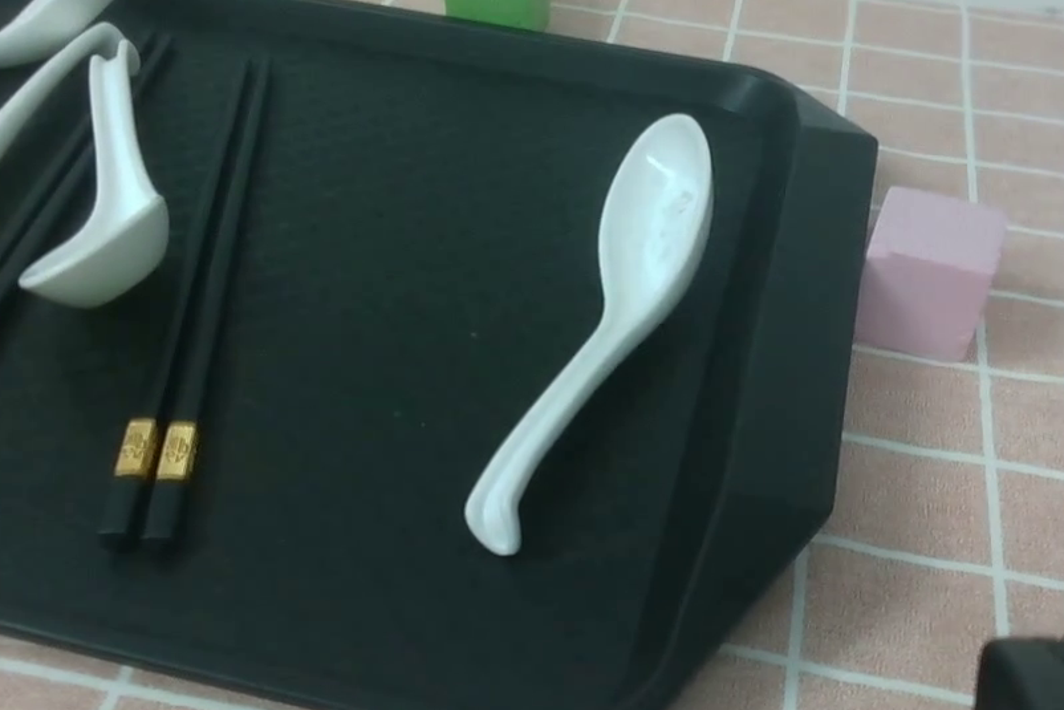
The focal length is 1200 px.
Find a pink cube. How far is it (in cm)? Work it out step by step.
Location: (933, 251)
Opposite edges: (911, 353), (946, 196)
Span in pixels = √((946 − 911)² + (353 − 196)²) = 161 px
Physical span ≈ 4.9 cm
Depth = focal length × physical span ÷ span in pixels = 1200 × 4.9 ÷ 161 = 36.5 cm
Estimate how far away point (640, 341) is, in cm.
34.9
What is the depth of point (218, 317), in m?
0.358
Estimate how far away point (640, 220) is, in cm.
37.9
